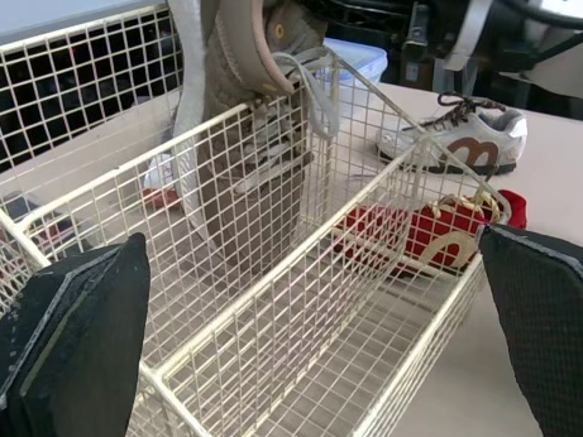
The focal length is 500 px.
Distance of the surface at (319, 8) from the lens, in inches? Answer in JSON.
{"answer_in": 11.4}

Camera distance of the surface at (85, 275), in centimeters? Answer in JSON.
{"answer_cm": 7.3}

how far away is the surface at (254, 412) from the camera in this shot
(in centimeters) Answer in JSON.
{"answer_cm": 31.1}

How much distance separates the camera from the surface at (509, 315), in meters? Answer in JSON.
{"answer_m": 0.093}

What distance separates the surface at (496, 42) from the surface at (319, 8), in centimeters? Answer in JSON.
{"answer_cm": 9.9}

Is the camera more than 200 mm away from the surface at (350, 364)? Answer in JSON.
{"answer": true}

